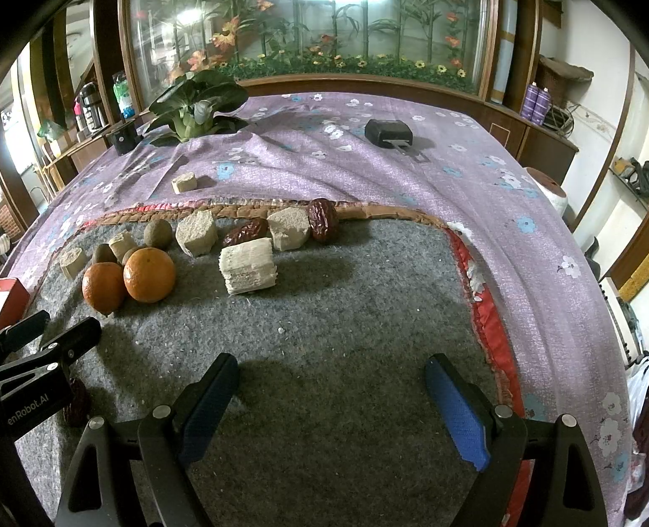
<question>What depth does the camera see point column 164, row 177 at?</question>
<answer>25 centimetres</answer>
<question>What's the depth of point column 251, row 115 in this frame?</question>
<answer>40 centimetres</answer>
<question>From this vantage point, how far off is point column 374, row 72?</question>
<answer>93 centimetres</answer>
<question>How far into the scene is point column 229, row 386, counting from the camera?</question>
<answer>9 centimetres</answer>
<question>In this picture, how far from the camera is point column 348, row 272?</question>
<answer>14 centimetres</answer>
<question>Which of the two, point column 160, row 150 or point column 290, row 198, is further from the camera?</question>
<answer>Point column 160, row 150</answer>
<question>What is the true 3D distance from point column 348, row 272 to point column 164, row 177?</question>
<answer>25 centimetres</answer>
